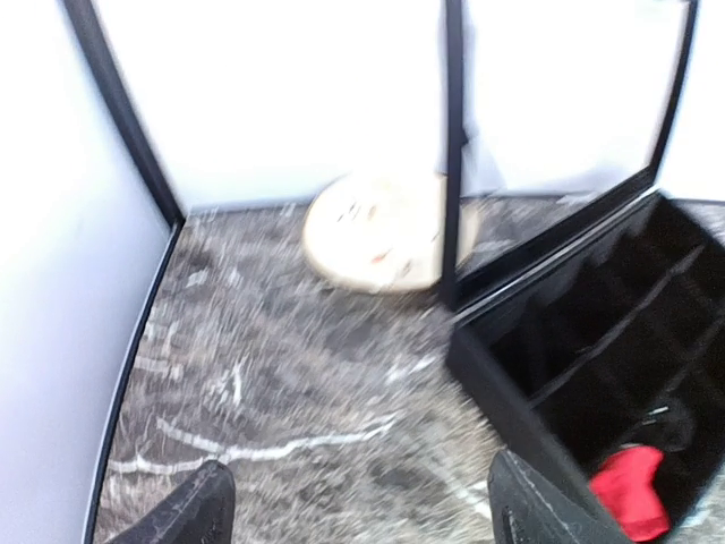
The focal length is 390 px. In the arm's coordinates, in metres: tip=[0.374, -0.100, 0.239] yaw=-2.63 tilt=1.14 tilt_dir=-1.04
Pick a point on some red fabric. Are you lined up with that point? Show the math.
Red fabric: at (623, 482)
Going straight down, the gripper lands at: (375, 530)
Offset right in the image: about 0.188 m
Offset up in the image: about 0.002 m
Image right, in the arm's axes = (cos(yaw), sin(yaw)) = (cos(-2.63), sin(-2.63)) = (-0.872, -0.490)
Image up, in the arm's axes = (-sin(yaw), cos(yaw)) = (0.490, -0.872)
Move = offset right * image right + offset up * image up = 0.188 * (-0.872, -0.490) + 0.002 * (0.490, -0.872) = (-0.163, -0.094) m
New position = tip + move = (0.374, -0.100) + (-0.163, -0.094) = (0.211, -0.194) m
Distance to move = sqrt((-0.163)^2 + (-0.094)^2) = 0.188 m
Lined up (within 0.02 m)? 0.188 >= 0.02, so no
